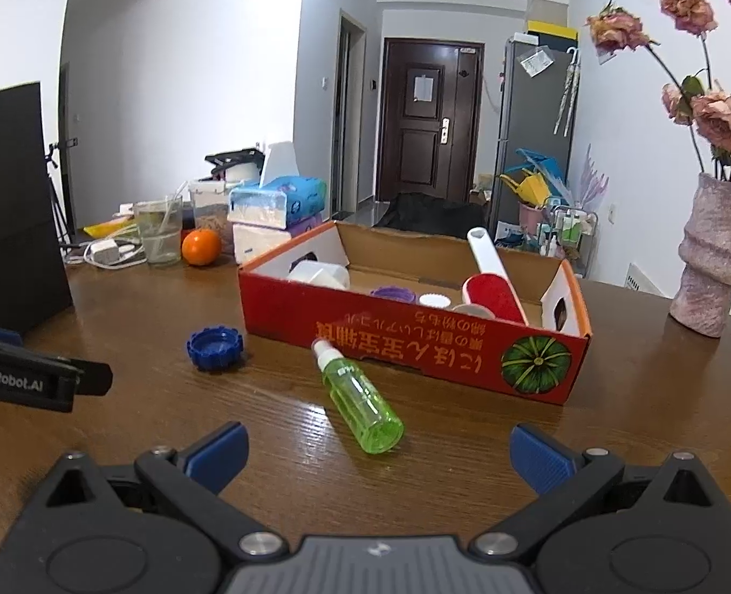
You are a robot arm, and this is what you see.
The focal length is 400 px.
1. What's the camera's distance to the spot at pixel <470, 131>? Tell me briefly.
It's roughly 4.347 metres from the lens.
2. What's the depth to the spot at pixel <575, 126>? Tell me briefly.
2.463 metres or so.
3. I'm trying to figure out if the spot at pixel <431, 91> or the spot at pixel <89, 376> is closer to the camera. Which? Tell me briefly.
Looks like the spot at pixel <89, 376>.
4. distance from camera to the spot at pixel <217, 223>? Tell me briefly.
0.636 metres.
